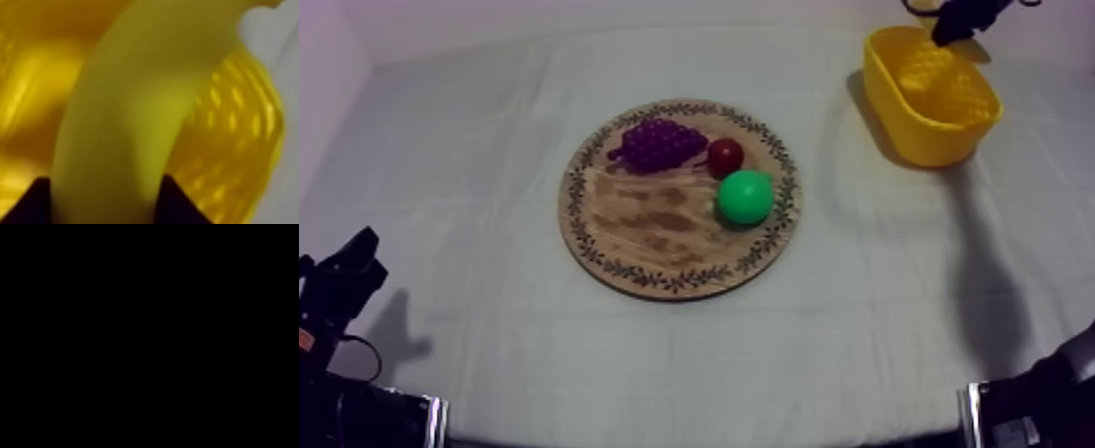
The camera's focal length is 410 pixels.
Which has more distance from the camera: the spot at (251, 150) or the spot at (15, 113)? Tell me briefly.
It's the spot at (15, 113).

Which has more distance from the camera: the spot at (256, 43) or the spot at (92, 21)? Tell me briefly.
It's the spot at (256, 43).

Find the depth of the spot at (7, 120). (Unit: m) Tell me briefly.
Depth: 0.268 metres.

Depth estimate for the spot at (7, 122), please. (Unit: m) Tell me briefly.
The spot at (7, 122) sits about 0.268 metres away.

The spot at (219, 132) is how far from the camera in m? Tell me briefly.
Roughly 0.242 metres.

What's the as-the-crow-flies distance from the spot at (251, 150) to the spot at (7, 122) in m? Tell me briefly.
About 0.162 metres, straight-line.

